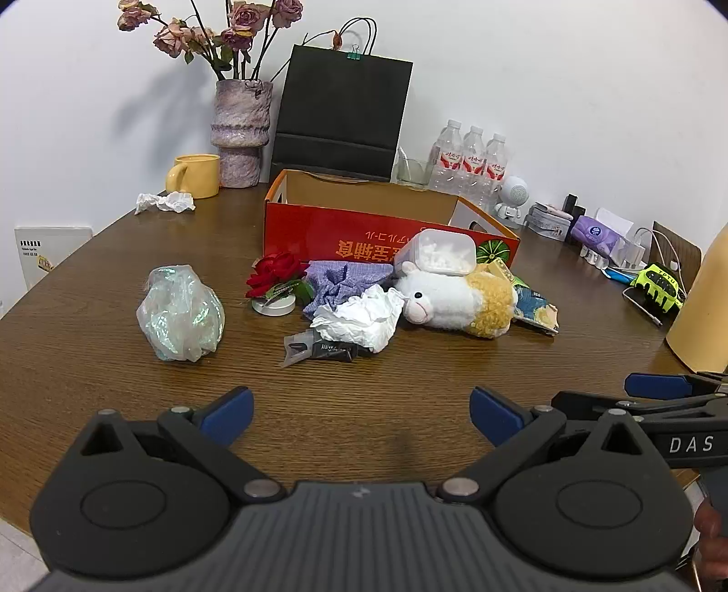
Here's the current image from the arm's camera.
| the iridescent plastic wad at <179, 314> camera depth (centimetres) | 20 |
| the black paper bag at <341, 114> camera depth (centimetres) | 62 |
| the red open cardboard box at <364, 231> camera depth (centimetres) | 38 |
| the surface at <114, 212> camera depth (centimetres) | 75 |
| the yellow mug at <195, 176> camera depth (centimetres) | 55 |
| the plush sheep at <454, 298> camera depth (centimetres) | 30 |
